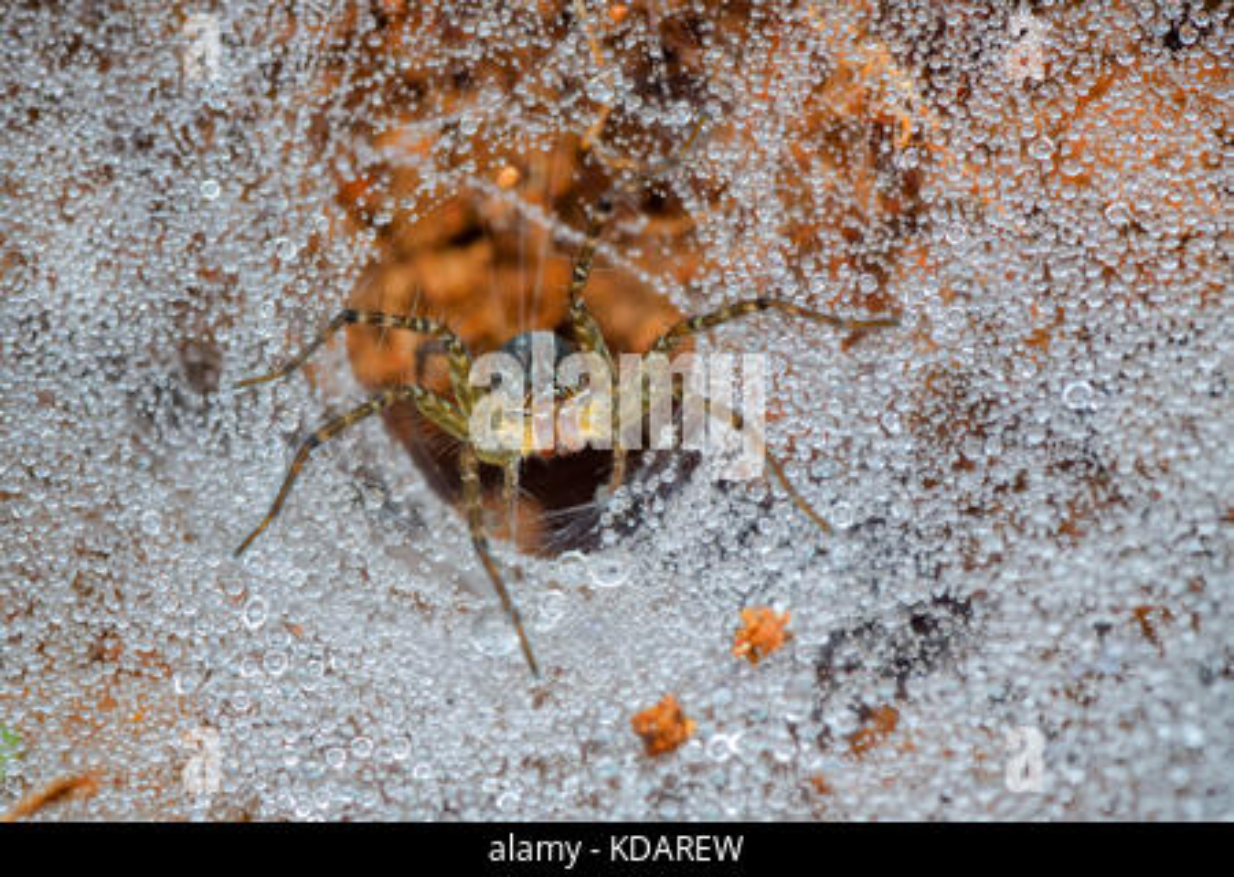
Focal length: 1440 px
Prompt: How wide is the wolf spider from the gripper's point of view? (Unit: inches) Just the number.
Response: 1.3

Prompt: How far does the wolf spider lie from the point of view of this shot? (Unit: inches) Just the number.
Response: 3.1

